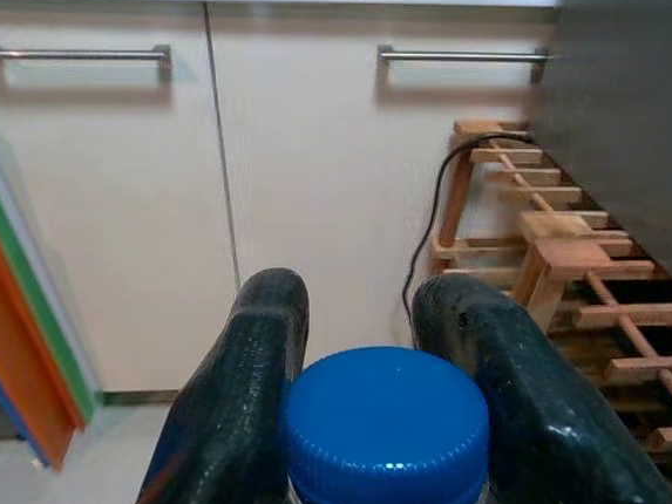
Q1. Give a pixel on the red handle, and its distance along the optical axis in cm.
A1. Not in this picture.

